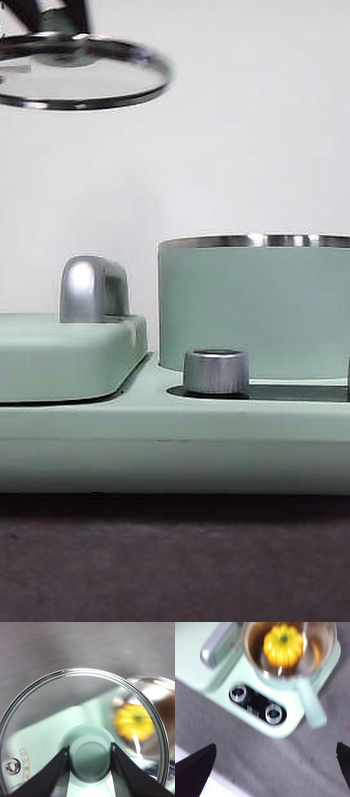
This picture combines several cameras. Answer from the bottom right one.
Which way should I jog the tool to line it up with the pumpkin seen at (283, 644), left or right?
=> right
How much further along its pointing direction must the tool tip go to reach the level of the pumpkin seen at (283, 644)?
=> roughly 22.3 cm
